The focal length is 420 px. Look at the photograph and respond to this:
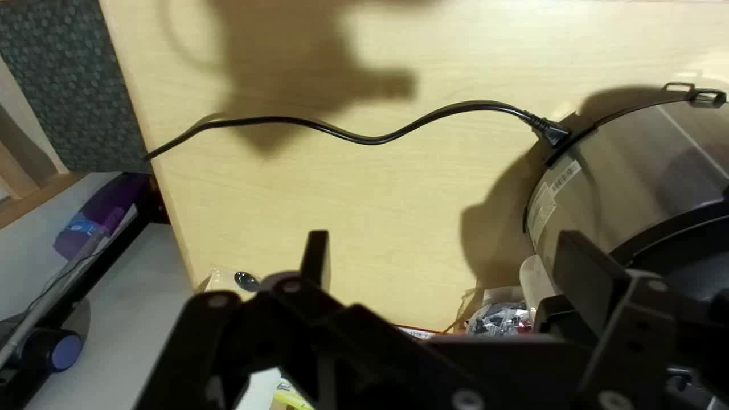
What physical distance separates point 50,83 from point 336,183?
748 millimetres

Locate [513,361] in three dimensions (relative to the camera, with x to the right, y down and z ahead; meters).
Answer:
(0.032, 0.034, 0.090)

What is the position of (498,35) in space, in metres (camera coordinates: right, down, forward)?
(0.138, -0.179, 0.437)

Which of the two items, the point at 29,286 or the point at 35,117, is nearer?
the point at 35,117

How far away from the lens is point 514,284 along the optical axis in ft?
2.04

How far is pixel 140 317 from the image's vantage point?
47.32 inches

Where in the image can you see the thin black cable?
(364, 139)

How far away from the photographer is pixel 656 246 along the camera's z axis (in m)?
0.29

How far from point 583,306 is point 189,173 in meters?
0.56

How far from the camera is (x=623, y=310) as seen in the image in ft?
0.32

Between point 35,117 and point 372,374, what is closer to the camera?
point 372,374

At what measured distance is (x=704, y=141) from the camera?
348mm

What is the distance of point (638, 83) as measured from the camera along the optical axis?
0.45 meters

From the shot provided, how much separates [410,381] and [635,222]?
0.31 m

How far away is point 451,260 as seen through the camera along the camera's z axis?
0.61 meters

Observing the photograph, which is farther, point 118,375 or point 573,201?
point 118,375

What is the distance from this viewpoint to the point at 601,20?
41.7 centimetres

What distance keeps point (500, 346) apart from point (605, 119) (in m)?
0.44
